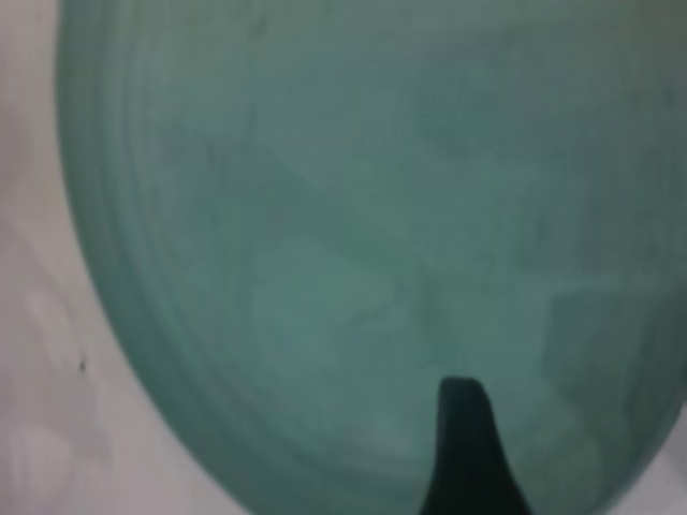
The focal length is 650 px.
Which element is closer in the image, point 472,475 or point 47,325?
point 472,475

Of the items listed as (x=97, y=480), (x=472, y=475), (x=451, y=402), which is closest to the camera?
(x=472, y=475)

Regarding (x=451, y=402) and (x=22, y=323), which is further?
(x=22, y=323)

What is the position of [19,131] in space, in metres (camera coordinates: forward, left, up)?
(0.299, 0.144, 0.060)

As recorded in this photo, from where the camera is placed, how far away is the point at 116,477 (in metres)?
0.321

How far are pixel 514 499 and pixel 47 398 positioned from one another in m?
0.322

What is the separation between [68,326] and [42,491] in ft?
0.454

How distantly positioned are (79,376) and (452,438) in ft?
0.864

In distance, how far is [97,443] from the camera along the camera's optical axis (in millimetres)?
326

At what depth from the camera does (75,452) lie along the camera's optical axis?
345 mm

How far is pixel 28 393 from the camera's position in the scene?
366 mm

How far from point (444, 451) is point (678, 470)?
79 millimetres

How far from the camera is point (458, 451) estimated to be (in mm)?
96

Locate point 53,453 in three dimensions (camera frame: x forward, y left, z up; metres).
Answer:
(0.365, 0.157, -0.106)

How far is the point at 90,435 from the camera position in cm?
32.8

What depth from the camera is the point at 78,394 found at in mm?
325

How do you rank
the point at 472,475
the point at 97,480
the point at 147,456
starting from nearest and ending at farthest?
the point at 472,475 < the point at 147,456 < the point at 97,480

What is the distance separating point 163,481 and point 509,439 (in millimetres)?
179

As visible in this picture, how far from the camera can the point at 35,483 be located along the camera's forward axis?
1.292ft

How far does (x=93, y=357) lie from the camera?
30.6cm

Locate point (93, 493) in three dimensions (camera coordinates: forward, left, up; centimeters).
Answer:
(34.3, 12.7, -12.0)

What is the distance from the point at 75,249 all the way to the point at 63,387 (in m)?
0.085
